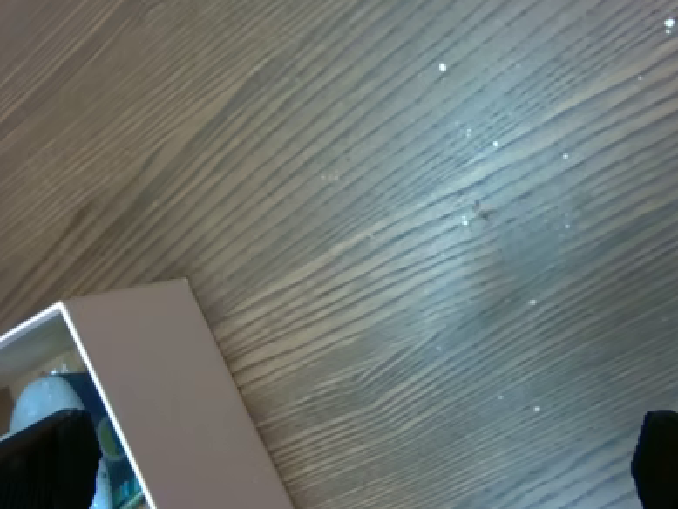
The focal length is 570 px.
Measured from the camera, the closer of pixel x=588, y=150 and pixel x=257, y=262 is pixel x=588, y=150.
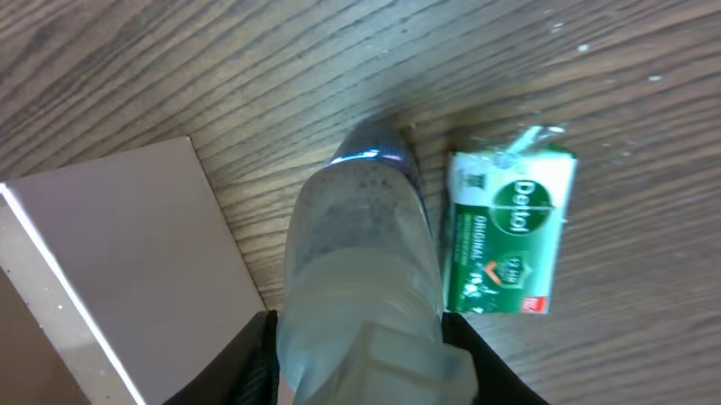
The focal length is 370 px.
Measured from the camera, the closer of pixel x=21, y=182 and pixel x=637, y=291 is pixel x=21, y=182.
